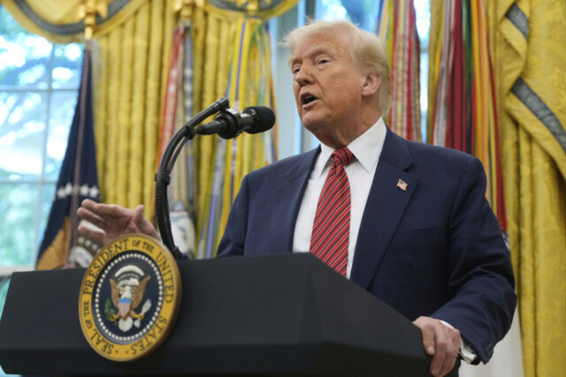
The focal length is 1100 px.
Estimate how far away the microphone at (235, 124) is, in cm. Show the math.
Opposite edges: (195, 131), (274, 115)
Actual size across the line of sight: about 13.9 cm
Apparent size = sqrt((274 - 195)^2 + (131 - 115)^2) = 81 px
Depth = focal length * actual size / apparent size = 1100 * 13.9 / 81 = 188.8 cm
